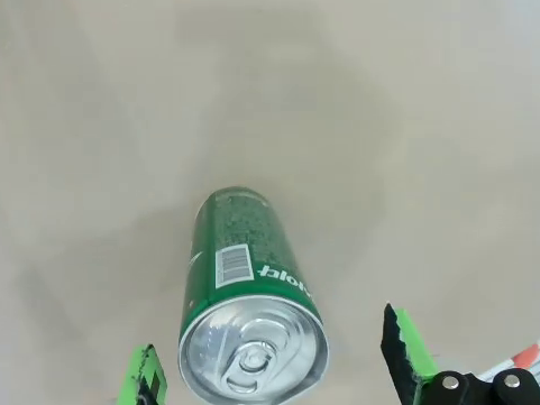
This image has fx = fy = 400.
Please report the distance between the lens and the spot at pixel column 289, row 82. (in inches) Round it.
Around 9in
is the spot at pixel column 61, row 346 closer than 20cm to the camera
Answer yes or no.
No
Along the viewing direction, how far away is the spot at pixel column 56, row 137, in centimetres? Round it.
Around 23cm
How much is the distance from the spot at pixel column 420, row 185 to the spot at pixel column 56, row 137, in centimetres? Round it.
Around 24cm
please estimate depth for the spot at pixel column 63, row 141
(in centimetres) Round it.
Around 23cm
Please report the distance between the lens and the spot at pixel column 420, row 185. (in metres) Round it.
Around 0.26m
